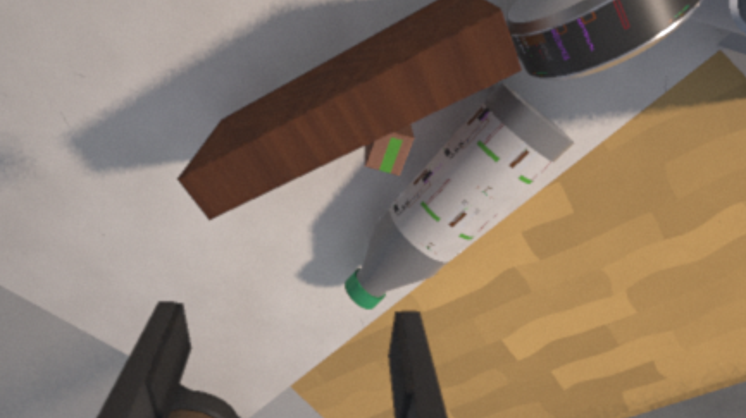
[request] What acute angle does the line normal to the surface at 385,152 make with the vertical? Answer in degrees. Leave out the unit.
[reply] 0
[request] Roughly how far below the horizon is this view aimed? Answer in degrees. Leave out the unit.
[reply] 60
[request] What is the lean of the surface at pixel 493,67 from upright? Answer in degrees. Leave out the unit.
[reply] 90
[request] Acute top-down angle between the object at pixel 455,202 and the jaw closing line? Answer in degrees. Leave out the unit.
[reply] 58
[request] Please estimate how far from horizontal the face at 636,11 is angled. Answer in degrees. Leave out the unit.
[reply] 1
